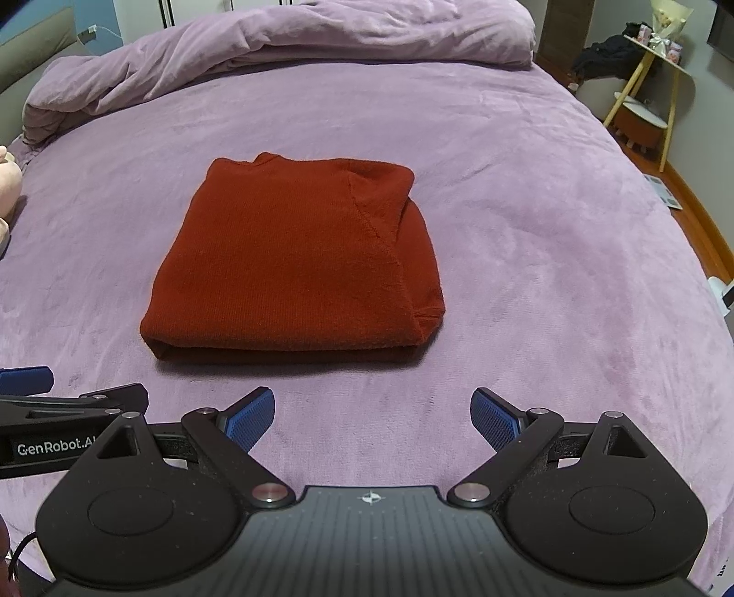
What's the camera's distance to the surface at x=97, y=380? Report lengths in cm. 24.8 centimetres
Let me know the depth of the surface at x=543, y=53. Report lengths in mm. 2415 millimetres
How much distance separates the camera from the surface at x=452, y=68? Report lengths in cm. 64.9 centimetres
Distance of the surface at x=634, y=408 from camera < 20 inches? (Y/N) Y
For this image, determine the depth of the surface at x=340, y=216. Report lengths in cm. 28.4 centimetres
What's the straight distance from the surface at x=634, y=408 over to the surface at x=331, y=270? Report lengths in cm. 28.0 centimetres
